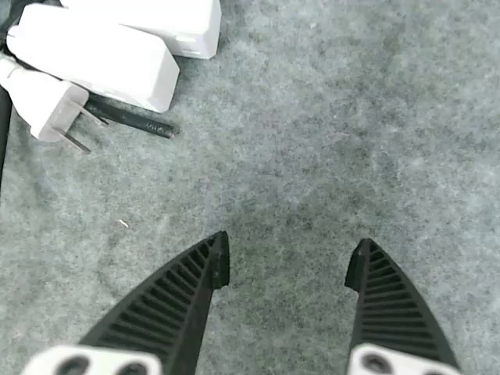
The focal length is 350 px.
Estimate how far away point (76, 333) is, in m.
0.134
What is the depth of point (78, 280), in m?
0.136
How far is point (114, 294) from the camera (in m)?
0.135
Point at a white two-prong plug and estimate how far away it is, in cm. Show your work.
Location: (49, 103)
Endpoints: (32, 133), (55, 78)
Span in the image = sqrt((55 - 32)**2 + (133 - 78)**2) = 60 px
True span ~ 2.2 cm
Distance from the camera = focal length * true span / span in the image = 350 * 2.2 / 60 = 12.8 cm
